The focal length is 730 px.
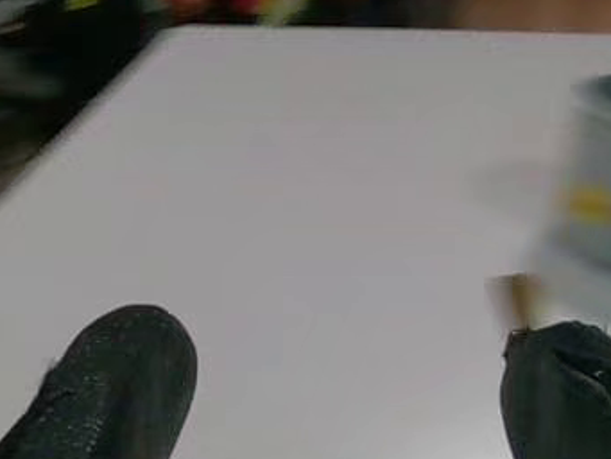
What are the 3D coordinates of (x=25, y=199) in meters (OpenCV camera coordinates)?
(-0.175, -0.017, 0.456)

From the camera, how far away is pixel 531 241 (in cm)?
39.7

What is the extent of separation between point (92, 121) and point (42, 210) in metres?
0.16

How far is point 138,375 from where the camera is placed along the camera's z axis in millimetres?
76

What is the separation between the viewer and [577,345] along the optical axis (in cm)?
8.7

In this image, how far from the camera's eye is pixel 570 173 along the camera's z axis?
1.211ft

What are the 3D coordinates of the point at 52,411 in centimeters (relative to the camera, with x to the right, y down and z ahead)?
(-2.5, 1.8, 7.1)

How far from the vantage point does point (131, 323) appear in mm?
88

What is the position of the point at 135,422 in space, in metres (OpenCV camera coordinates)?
(-0.017, 0.019, 0.072)

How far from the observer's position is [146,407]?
0.08m

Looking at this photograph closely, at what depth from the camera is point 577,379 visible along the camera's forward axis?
0.267ft

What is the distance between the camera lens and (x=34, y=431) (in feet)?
0.22

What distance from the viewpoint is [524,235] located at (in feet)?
1.31
